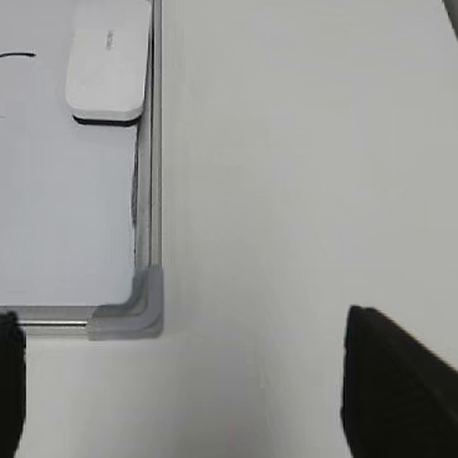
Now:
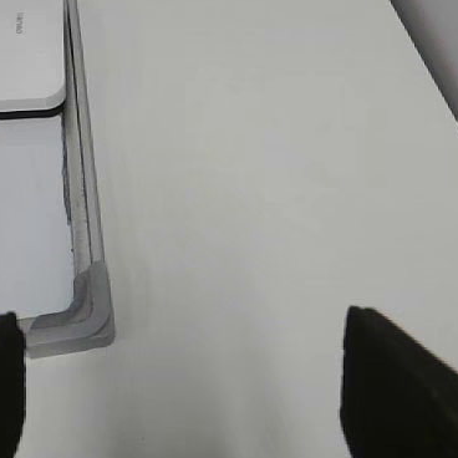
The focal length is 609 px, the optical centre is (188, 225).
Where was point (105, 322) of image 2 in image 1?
[156, 318]
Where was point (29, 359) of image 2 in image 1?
[88, 341]
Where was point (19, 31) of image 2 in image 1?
[108, 47]
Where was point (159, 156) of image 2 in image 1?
[220, 173]
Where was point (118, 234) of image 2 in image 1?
[176, 241]
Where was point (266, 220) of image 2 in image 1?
[310, 244]
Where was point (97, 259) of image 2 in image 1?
[155, 262]
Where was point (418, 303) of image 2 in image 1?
[440, 337]
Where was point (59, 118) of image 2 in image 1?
[134, 129]
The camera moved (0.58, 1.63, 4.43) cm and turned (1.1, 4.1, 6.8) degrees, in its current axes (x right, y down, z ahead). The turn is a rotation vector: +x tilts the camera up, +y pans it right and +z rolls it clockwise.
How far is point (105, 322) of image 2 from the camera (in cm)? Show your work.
In image 1: (156, 318)
Lens distortion: small
Corrected for the turn = (156, 318) rotated by (-1.1, -4.1, -6.8) degrees = (124, 336)
Shift in x = 124 - 105 = 19 px
Pixels from centre = 124 - 188 = -64 px
Depth = (focal length × move right - pixels from centre × move ahead) / shift = (609 × 0.58 - (-64) × 4.43) / 19 = (353.22 - (-283.52)) / 19 = 636.74 / 19 = 33.5 cm
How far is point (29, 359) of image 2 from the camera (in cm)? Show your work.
In image 1: (88, 341)
Lens distortion: small
Corrected for the turn = (88, 341) rotated by (-1.1, -4.1, -6.8) degrees = (58, 369)
Shift in x = 58 - 29 = 29 px
Pixels from centre = 58 - 188 = -130 px
Depth = (focal length × move right - pixels from centre × move ahead) / shift = (609 × 0.58 - (-130) × 4.43) / 29 = (353.22 - (-575.9)) / 29 = 929.12 / 29 = 32.0 cm
